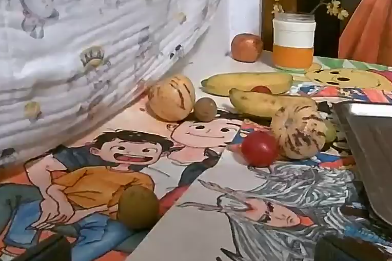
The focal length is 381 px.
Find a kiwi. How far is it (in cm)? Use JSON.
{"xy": [139, 206], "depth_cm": 23.9}
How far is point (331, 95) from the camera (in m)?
0.535
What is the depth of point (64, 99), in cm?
29.6
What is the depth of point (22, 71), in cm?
25.2
